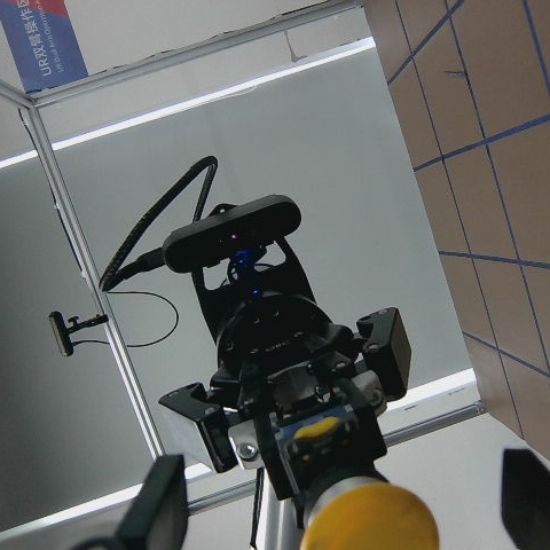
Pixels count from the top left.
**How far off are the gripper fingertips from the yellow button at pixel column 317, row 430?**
0.022 m.

